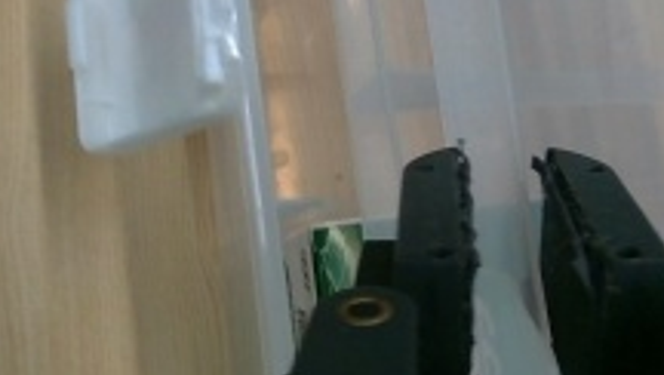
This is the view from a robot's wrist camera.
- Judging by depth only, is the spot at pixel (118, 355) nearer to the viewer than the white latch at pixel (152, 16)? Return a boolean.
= false
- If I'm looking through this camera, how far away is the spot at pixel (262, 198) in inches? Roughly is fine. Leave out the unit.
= 6
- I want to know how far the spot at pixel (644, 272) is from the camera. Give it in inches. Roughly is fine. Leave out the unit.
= 3
